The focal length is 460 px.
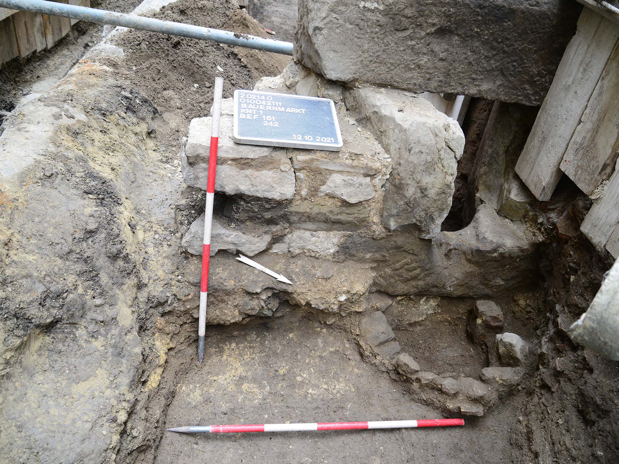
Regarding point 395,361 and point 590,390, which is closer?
point 590,390

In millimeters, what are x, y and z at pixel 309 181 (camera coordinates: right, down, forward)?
(2, -276, 2502)

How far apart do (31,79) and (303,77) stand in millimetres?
2587

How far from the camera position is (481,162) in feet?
10.9

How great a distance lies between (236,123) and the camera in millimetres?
2411

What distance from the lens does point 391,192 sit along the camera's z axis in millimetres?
2596

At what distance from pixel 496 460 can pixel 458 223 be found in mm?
1888

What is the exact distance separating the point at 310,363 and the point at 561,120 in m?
2.07

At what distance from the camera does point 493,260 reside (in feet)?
9.76

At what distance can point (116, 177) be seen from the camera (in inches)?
106

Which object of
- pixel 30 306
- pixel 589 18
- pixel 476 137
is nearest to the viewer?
pixel 30 306

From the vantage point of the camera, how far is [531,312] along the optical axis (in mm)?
2990

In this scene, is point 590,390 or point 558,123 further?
point 558,123

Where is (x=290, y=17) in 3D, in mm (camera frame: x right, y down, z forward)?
(-304, -3473, 7461)

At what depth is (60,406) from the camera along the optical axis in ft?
6.13

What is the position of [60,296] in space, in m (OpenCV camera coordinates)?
(-1.09, 0.28, 2.03)

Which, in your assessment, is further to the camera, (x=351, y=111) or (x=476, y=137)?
(x=476, y=137)

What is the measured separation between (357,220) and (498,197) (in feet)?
3.98

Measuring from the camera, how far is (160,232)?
2.66 metres

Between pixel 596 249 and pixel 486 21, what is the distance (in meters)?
1.42

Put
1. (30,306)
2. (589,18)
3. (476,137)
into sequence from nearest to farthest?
(30,306) → (589,18) → (476,137)

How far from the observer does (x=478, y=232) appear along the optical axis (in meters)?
3.01

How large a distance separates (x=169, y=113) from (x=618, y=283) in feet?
10.7
